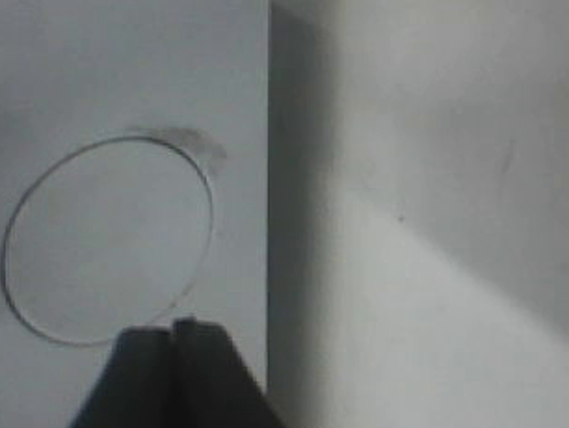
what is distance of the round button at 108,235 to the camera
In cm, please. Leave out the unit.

13.6

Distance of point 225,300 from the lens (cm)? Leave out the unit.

15.5

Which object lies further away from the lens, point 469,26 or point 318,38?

point 318,38

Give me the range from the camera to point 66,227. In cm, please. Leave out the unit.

13.1

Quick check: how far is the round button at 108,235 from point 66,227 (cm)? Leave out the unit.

0.7

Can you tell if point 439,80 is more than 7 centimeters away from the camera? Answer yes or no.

yes

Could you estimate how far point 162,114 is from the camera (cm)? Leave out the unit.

13.2

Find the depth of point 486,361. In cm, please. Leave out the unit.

14.5

